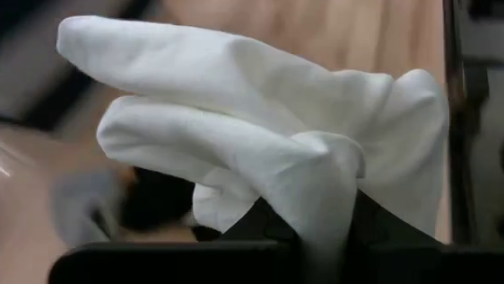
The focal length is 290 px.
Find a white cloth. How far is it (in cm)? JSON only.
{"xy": [304, 146], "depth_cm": 7.7}
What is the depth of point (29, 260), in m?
0.350
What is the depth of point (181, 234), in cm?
34.0
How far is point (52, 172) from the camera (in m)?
0.411
